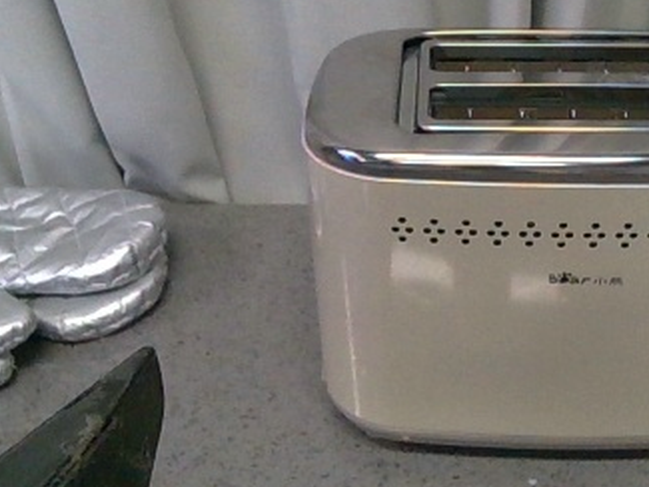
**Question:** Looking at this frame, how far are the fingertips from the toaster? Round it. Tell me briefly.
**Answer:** It measures 24 cm.

